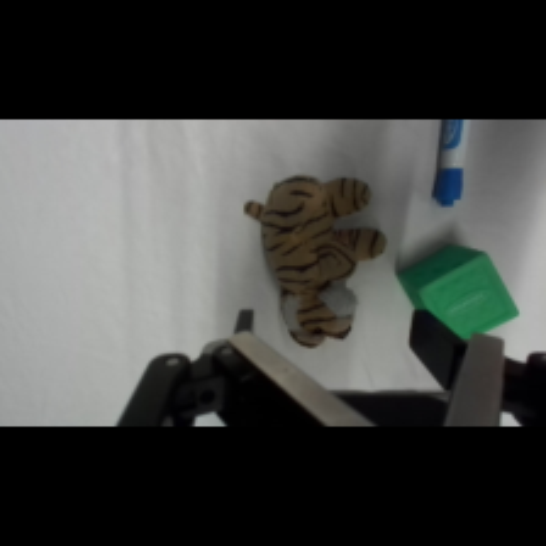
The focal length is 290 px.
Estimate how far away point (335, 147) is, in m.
0.25
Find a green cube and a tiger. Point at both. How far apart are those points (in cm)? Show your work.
Green cube: at (461, 286), depth ~ 21.4 cm
Tiger: at (305, 254), depth ~ 20.8 cm
Offset in the image plane ~ 11.6 cm
Depth offset = 21.4 - 20.8 = 0.6 cm
Straight-line distance = sqrt(offset in the image plane**2 + depth offset**2) = sqrt(11.6**2 + 0.6**2) = 11.6 cm
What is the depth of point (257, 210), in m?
0.26
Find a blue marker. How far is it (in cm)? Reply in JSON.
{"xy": [447, 188], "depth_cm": 23.4}
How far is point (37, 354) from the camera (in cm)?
31.3
